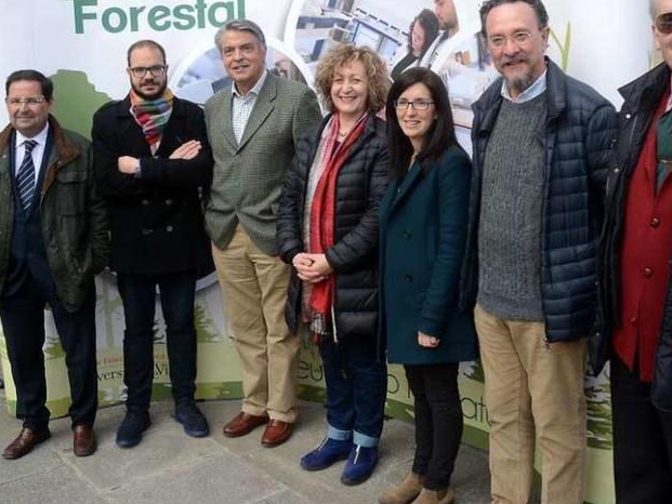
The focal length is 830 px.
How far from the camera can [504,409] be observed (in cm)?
287

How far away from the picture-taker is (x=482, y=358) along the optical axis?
2888mm

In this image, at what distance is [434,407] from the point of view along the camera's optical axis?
3.08m

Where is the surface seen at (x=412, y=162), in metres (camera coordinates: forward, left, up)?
(2.98, -0.28, 0.32)

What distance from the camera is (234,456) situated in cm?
382

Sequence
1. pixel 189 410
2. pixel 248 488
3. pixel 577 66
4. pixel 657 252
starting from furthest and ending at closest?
pixel 189 410
pixel 248 488
pixel 577 66
pixel 657 252

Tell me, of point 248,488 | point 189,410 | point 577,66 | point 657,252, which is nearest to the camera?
point 657,252

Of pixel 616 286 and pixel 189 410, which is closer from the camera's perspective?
pixel 616 286

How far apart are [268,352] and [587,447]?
5.15ft

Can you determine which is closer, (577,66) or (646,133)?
(646,133)

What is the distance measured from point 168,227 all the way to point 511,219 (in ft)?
5.68

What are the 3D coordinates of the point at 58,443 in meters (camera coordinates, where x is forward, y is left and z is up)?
(4.01, 1.33, -0.92)

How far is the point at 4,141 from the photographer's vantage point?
366 centimetres

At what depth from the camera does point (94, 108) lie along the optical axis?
13.6ft

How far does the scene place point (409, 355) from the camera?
3013 millimetres

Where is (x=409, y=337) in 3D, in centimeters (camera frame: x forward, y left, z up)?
(301, -27, -31)

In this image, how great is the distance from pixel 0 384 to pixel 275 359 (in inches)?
75.0

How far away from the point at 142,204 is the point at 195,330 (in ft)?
2.31

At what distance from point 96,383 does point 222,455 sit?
0.74m

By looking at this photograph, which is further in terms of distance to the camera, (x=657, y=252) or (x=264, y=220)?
(x=264, y=220)

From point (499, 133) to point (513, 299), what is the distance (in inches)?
21.2

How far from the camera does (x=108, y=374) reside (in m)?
4.44

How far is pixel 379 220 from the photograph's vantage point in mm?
3095
